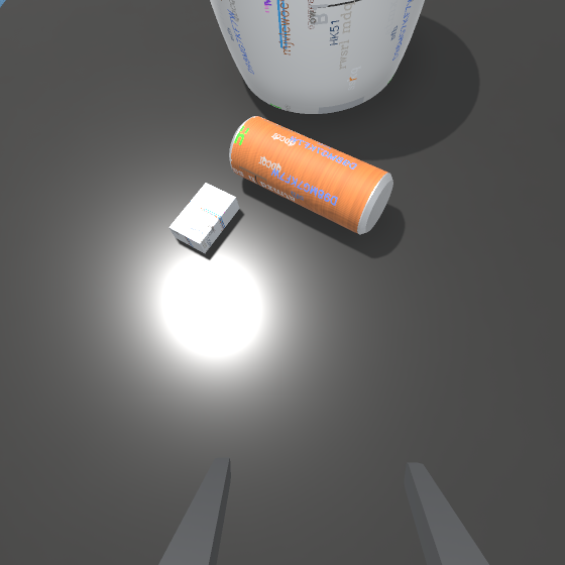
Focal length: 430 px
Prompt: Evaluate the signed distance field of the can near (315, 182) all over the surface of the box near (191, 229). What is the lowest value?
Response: 2.0 centimeters

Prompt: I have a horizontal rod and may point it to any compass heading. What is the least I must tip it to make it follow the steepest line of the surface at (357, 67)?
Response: 81°

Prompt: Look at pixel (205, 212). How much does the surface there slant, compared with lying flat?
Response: 0°

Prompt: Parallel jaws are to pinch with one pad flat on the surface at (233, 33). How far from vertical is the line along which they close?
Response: 83°

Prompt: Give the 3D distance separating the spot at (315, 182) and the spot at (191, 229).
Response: 11.1 centimeters

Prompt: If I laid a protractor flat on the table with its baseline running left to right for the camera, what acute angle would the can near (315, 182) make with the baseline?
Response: 34°

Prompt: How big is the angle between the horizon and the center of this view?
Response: 64°

